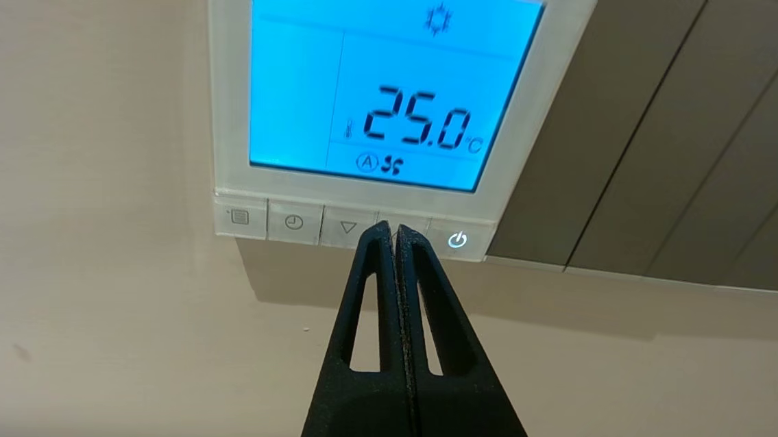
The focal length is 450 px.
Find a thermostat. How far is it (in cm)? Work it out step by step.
Pixel: (382, 96)
Edges: (212, 130), (539, 130)
Span in pixels = 539 - 212 = 327 px
Real span ≈ 8.6 cm
Distance from the camera = focal length * real span / span in pixels = 450 * 8.6 / 327 = 11.8 cm
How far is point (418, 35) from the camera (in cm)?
10.4
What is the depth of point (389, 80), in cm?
11.0
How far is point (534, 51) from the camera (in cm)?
10.6
